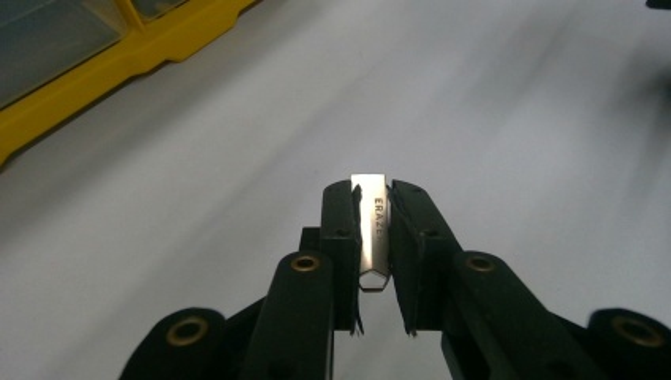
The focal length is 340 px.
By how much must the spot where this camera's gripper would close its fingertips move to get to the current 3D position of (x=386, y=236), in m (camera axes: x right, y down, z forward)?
(0.004, 0.005, -0.021)

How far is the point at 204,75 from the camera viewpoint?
0.742 feet

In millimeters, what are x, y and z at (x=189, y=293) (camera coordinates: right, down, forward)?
(-68, 48, 158)

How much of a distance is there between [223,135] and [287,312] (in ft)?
0.538

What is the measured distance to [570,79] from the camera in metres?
0.231

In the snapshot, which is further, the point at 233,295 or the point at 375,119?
the point at 375,119

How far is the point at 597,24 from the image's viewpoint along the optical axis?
0.851ft

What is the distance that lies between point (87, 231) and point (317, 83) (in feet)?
0.508

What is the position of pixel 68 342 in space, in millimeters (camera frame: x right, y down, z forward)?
(-115, 66, 147)

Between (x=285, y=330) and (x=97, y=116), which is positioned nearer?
(x=285, y=330)

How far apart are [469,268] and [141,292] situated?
15.0 centimetres

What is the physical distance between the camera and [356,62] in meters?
0.236

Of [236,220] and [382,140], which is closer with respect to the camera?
[236,220]

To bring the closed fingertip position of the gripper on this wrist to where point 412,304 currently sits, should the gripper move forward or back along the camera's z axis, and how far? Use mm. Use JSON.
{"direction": "back", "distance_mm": 36}

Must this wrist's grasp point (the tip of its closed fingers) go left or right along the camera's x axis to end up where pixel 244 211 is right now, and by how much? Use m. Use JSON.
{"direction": "left", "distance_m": 0.057}

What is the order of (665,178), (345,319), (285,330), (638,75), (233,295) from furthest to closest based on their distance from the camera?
(638,75)
(665,178)
(233,295)
(345,319)
(285,330)

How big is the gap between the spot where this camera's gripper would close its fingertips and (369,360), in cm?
7.3

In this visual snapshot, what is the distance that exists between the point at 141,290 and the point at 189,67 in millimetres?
148

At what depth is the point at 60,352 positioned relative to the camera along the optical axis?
0.145m

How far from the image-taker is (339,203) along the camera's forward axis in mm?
91

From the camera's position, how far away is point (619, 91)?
0.743 ft

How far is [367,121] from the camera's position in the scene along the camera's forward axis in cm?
21.0

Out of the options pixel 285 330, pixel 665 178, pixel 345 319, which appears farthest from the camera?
pixel 665 178

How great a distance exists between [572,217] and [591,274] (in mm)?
31

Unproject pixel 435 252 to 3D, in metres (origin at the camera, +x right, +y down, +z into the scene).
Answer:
(0.022, 0.013, 0.074)

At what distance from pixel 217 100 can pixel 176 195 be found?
2.71 inches

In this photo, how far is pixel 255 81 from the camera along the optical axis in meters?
0.225
